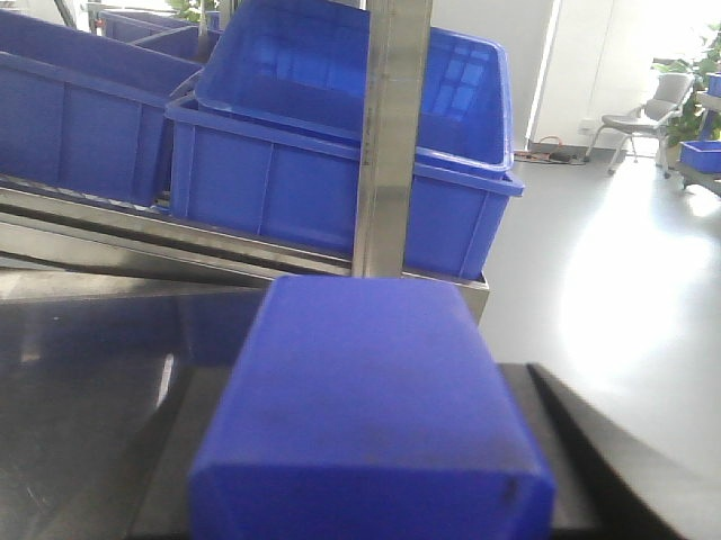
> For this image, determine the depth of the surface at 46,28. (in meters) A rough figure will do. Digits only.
0.94
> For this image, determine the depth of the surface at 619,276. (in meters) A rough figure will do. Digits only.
2.49
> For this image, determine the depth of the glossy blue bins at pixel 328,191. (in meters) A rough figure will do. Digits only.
0.73
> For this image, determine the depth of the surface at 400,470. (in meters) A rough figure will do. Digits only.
0.07
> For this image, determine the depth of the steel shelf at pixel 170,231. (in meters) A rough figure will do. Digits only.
0.72
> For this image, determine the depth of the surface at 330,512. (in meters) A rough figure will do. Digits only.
0.07
